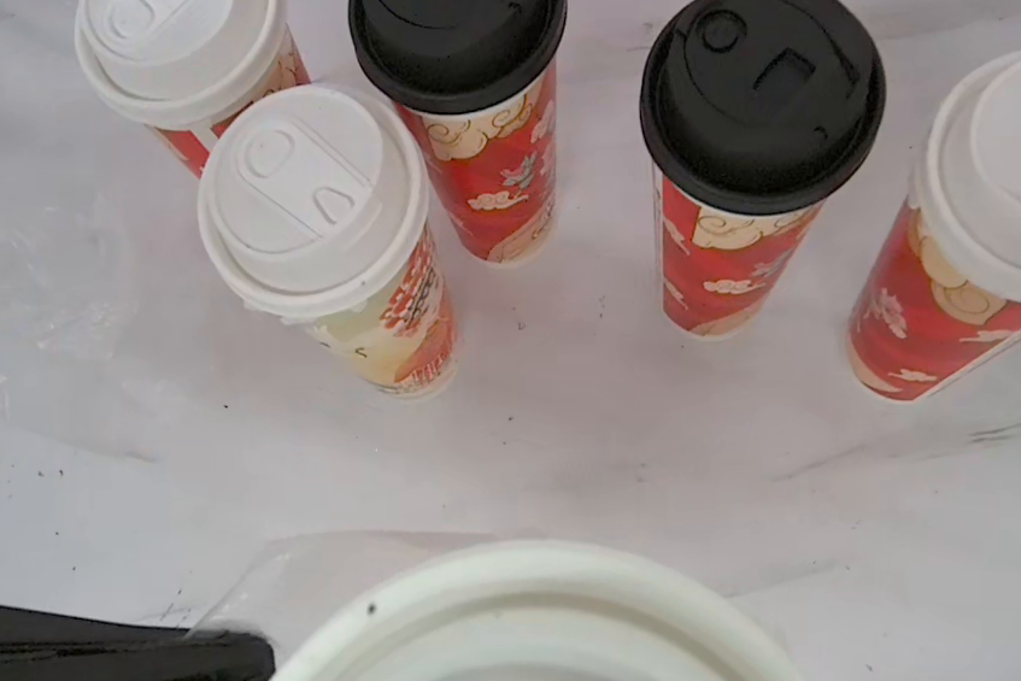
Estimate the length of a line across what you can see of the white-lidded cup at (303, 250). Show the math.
Actual size ≈ 8.2 cm
Edges: (216, 267), (425, 227)
Size in the image = √((425 − 216)² + (267 − 227)²) = 213 px
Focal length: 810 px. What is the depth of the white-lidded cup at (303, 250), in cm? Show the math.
Distance from the camera = focal length × actual size / size in the image = 810 × 8.2 / 213 = 31.2 cm
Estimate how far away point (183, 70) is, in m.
0.322
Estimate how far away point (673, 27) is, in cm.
30.7
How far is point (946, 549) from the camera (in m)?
0.418
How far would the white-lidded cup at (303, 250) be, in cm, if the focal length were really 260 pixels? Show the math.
Distance from the camera = focal length × actual size / size in the image = 260 × 8.2 / 213 = 10.0 cm
